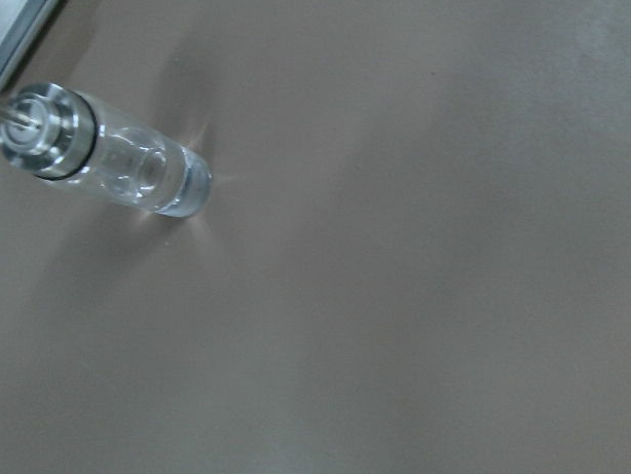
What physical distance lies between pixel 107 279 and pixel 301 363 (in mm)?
192

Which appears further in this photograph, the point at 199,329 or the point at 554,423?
the point at 199,329

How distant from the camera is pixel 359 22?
39.4 cm

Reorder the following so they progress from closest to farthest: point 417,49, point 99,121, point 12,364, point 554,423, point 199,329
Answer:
point 99,121 → point 554,423 → point 417,49 → point 199,329 → point 12,364

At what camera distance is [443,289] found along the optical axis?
0.371 metres

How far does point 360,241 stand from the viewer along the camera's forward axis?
385 mm

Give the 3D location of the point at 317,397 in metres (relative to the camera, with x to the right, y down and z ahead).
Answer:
(0.001, 0.130, 0.386)

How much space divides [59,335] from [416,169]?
1.154 ft

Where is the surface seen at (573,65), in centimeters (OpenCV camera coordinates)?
(19.6, -13.0, 36.0)

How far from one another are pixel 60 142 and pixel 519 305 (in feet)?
1.070

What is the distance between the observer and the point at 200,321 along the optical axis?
1.341ft

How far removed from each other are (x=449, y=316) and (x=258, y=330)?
15.5 cm

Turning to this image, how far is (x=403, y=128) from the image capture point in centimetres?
38.3

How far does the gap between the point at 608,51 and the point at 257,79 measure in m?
0.275

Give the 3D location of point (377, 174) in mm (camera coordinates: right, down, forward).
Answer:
(50, -51, 385)

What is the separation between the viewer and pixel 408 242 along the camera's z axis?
1.238 feet

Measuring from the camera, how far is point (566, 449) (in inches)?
13.70

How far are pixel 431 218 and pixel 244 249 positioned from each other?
0.157 meters

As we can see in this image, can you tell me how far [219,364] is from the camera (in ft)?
1.324

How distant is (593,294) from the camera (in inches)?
13.76

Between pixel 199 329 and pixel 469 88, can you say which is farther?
pixel 199 329

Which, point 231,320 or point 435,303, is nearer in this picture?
point 435,303

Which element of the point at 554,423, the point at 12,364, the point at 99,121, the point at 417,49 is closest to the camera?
the point at 99,121
